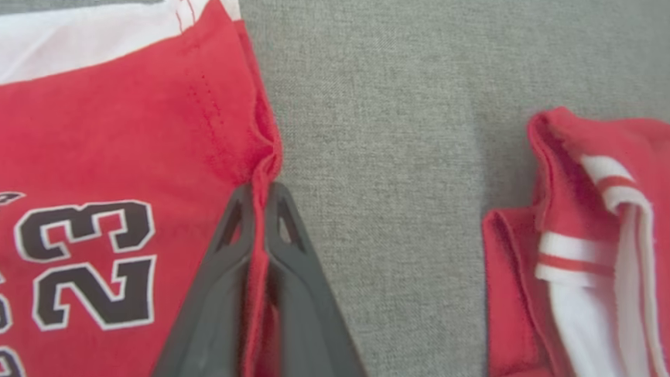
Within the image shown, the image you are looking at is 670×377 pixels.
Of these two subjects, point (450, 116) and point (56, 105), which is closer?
point (56, 105)

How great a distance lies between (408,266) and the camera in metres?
0.133

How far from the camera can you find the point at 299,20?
0.484ft

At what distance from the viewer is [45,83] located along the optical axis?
11.3 centimetres

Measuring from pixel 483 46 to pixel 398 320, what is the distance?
0.387 ft

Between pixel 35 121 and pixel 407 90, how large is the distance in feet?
0.436

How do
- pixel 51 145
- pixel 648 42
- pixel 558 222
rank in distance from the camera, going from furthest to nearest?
pixel 648 42 → pixel 558 222 → pixel 51 145

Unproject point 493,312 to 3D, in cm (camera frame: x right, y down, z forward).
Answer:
(5.3, 4.2, 13.9)

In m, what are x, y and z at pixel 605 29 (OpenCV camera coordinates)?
(0.127, -0.076, 0.196)

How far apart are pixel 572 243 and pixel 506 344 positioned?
40 mm

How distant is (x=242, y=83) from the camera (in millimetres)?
125

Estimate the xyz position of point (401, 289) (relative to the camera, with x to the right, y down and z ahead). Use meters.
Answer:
(0.022, 0.033, 0.131)

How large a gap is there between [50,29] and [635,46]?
0.842ft

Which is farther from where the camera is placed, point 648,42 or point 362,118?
point 648,42

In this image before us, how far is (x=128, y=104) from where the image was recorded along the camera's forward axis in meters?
0.118

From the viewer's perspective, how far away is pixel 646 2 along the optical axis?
21.7 cm

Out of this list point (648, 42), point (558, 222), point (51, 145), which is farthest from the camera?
point (648, 42)

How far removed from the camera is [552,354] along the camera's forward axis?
0.436ft

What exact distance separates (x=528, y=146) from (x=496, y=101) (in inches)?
0.86

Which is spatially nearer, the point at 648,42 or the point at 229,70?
the point at 229,70

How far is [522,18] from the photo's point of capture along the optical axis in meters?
0.180

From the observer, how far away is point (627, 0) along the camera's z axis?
211 mm
